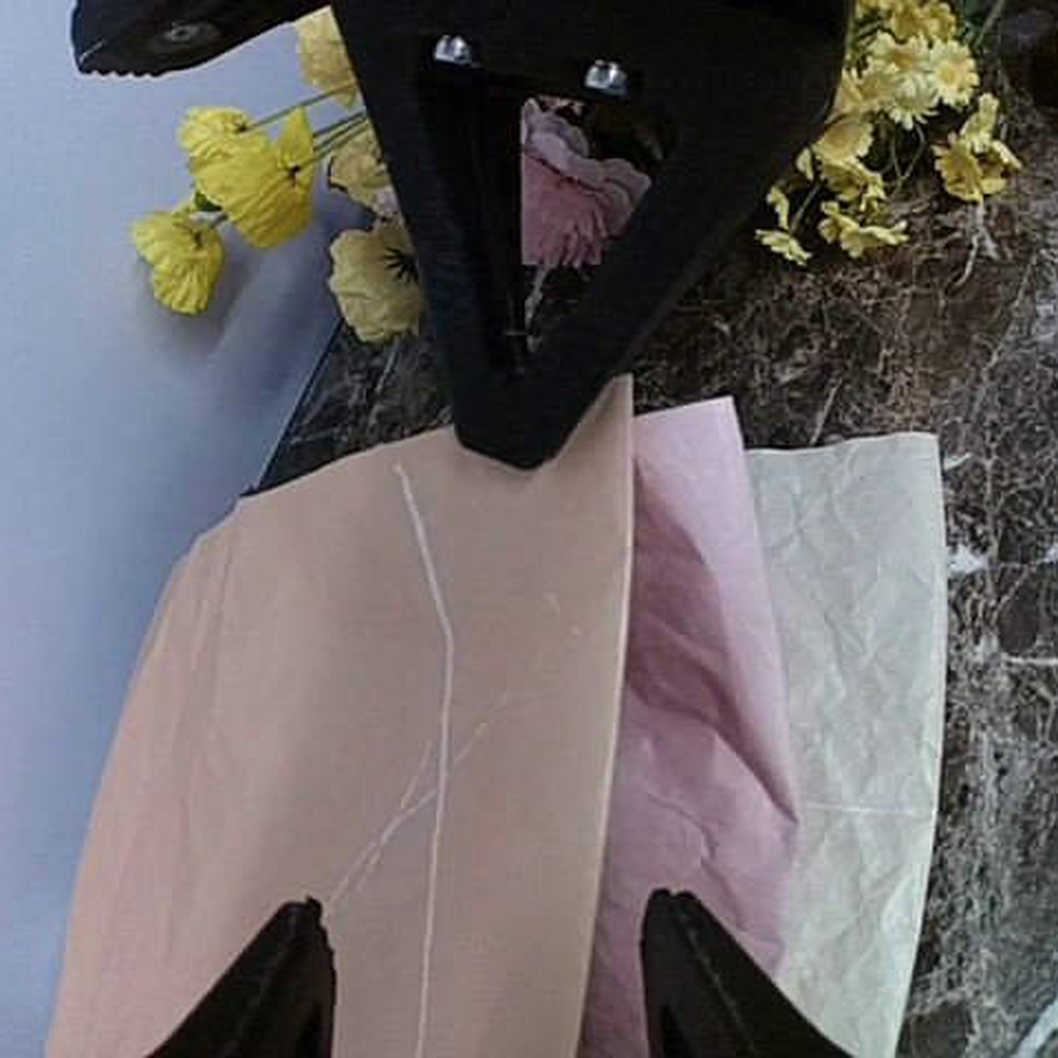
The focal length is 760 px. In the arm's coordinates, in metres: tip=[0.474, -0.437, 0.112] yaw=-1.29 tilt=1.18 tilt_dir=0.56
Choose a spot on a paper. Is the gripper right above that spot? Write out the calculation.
Paper: at (849, 512)
Spot straight below the gripper: (708, 964)
Offset right in the image ~ 0.062 m
Offset up in the image ~ 0.104 m
Image right, in the arm's axes = (cos(yaw), sin(yaw)) = (cos(-1.29), sin(-1.29)) = (0.277, -0.961)
Image up, in the arm's axes = (-sin(yaw), cos(yaw)) = (0.961, 0.277)
Move = offset right * image right + offset up * image up = 0.062 * (0.277, -0.961) + 0.104 * (0.961, 0.277) = (0.117, -0.031) m
New position = tip + move = (0.474, -0.437) + (0.117, -0.031) = (0.591, -0.468) m
Distance to move = sqrt(0.117**2 + (-0.031)**2) = 0.121 m
Lined up (within 0.02 m)? 0.121 >= 0.02, so no
